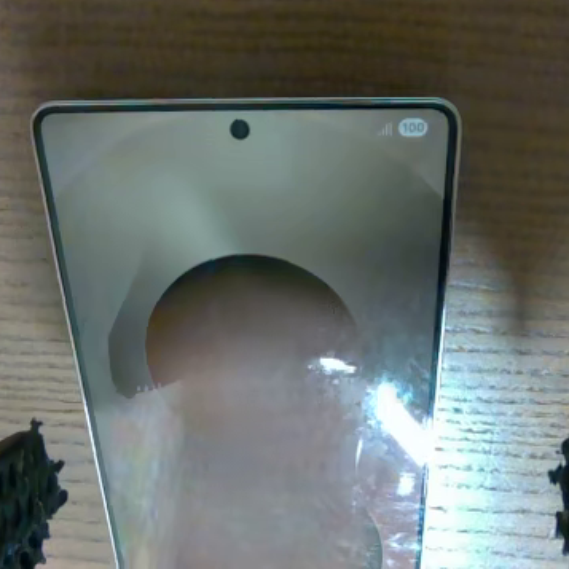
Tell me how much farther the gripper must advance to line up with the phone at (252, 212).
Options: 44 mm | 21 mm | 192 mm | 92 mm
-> 21 mm
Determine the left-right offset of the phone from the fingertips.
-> 11 mm left
